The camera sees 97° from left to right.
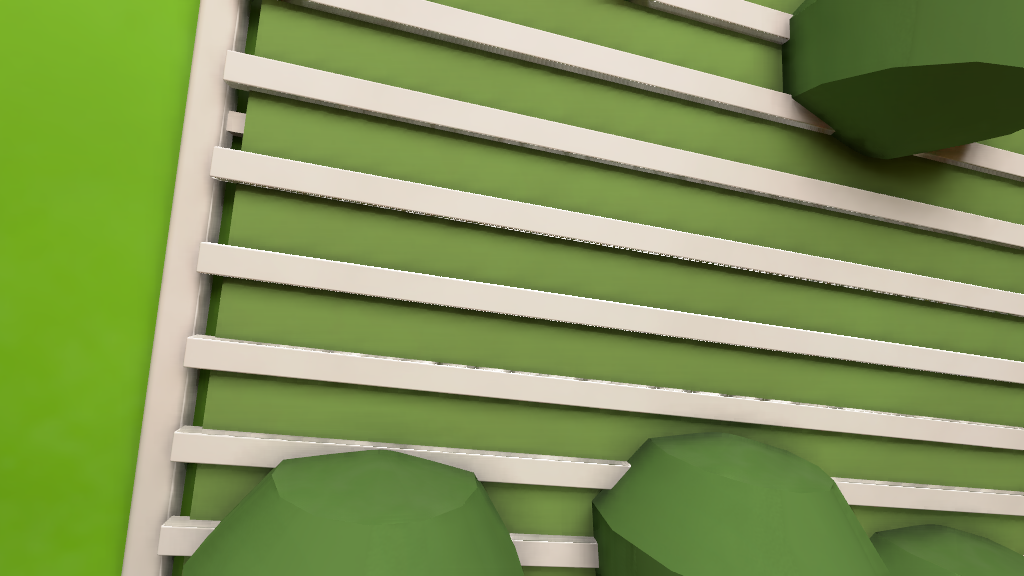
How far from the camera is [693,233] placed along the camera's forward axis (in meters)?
0.546

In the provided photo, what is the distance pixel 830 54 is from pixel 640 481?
0.511 metres

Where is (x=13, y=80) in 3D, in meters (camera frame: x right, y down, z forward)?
(-0.482, -0.200, 0.439)

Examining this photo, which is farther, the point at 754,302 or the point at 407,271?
the point at 754,302

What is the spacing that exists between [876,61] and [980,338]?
17.46 inches

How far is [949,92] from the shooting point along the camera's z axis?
1.513ft

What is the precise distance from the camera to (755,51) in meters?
0.551

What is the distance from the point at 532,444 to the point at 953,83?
0.568 m

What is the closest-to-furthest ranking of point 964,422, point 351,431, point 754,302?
point 351,431 < point 754,302 < point 964,422

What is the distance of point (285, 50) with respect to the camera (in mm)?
456

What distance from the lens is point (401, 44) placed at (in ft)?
1.560

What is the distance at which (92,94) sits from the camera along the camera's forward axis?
0.452 m

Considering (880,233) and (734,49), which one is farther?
(880,233)

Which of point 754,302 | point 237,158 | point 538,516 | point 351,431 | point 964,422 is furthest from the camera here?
point 964,422

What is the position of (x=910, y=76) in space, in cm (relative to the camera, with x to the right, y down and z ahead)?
(40.1, -21.3, 45.8)

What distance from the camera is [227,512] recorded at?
18.26 inches

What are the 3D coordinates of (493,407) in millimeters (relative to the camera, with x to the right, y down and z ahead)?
(-21, 134, 510)

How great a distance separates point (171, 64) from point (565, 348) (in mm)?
508

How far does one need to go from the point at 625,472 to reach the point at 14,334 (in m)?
0.650

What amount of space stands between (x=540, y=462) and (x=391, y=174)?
354 millimetres

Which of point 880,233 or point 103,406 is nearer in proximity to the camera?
point 103,406

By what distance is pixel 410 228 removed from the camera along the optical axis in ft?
1.592

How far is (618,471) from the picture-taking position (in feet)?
1.729
